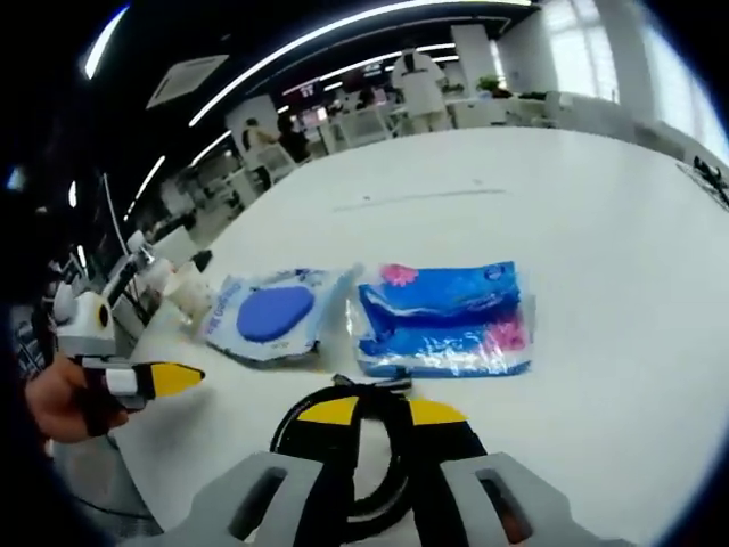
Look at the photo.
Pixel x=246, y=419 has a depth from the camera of 16.9 cm.
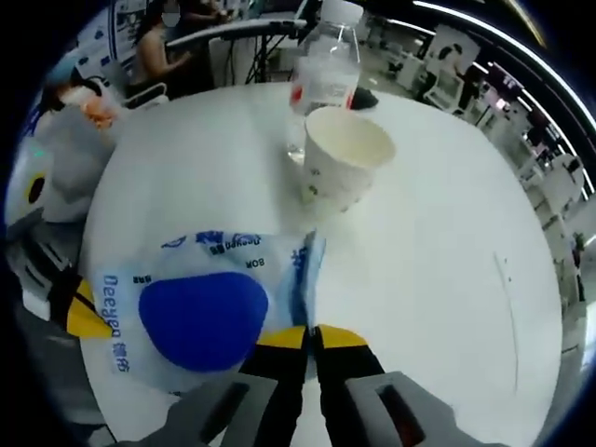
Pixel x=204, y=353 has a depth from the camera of 10.9 cm.
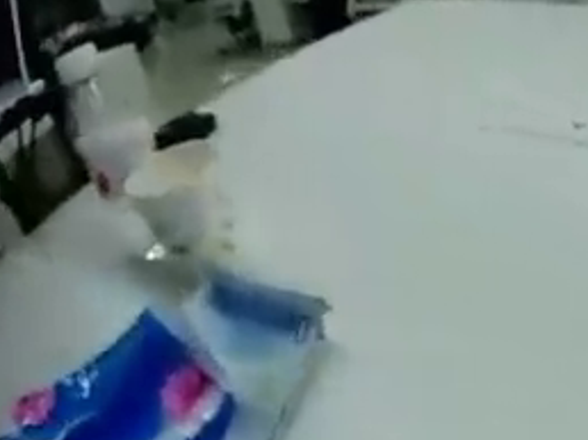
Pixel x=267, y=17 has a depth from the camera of 385.0 cm.
